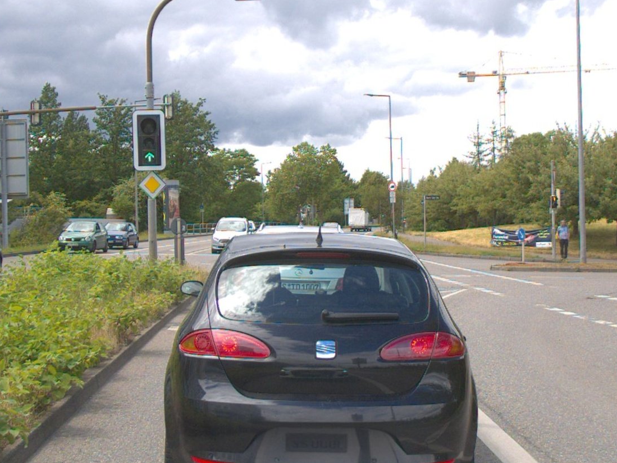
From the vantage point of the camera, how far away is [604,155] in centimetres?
4777

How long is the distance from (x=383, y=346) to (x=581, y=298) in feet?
50.2

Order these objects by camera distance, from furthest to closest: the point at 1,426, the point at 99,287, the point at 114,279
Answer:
the point at 114,279 → the point at 99,287 → the point at 1,426

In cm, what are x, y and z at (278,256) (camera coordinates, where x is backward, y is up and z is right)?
(-498, -13, -16)

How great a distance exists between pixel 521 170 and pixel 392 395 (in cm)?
5304

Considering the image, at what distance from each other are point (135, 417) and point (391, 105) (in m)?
60.5

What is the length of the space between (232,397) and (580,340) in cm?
858

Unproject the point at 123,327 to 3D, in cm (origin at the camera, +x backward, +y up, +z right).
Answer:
(-1048, -106, -215)

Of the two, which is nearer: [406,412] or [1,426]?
[406,412]

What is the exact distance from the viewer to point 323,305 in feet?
16.9

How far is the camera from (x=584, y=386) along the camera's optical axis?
9.00 meters

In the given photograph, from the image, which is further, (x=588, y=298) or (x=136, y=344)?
(x=588, y=298)

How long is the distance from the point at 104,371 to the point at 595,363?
5.49 meters

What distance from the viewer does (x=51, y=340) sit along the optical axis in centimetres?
728

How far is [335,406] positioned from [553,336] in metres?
8.95

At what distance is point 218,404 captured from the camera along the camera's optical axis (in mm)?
4538

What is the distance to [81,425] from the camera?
22.5 feet

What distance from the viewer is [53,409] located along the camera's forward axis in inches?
257

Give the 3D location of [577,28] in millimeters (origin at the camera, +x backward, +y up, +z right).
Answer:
(-31121, 6603, 9191)

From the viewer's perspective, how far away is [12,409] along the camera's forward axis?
19.9 ft

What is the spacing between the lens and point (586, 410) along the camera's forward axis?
7734mm

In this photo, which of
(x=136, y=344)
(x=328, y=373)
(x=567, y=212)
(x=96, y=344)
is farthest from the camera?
(x=567, y=212)

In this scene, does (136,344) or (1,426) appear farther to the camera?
(136,344)
